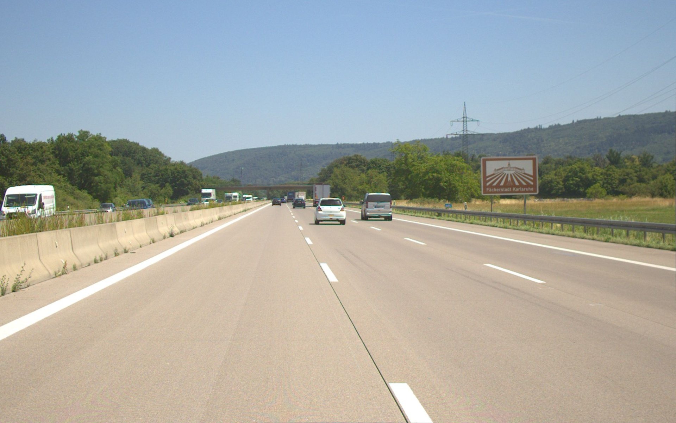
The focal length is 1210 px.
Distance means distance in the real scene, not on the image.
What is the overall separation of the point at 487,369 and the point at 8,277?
998 cm

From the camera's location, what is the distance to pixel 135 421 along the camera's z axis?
8217 mm

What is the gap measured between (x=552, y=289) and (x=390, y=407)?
39.7 ft

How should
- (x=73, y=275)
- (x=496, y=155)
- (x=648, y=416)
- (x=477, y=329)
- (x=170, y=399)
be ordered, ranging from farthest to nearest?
(x=496, y=155), (x=73, y=275), (x=477, y=329), (x=170, y=399), (x=648, y=416)

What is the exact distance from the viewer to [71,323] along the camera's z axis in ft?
47.5

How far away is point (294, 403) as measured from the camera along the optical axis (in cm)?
903

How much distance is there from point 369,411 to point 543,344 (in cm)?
448

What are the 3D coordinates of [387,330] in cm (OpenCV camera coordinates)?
(60, 142, 1404)

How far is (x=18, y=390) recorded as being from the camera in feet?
31.2

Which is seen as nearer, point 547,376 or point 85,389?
point 85,389

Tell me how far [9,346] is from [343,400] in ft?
15.0

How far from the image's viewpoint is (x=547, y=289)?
2038cm

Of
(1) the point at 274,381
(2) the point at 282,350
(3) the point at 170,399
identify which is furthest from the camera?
(2) the point at 282,350

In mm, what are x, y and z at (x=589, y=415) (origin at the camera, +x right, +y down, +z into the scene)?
(1803, 1468, 8569)

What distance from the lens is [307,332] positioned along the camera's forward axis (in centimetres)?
1375

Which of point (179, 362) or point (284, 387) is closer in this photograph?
point (284, 387)

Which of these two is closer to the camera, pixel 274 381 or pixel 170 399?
pixel 170 399

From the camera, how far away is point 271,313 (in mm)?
15965

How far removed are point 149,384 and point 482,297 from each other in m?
9.46

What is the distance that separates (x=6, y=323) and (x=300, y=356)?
15.0 feet

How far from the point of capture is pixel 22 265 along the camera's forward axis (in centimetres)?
1966

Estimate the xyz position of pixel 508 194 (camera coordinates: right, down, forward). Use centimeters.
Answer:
(1104, -81, 7685)

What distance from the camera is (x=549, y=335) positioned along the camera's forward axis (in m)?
13.6
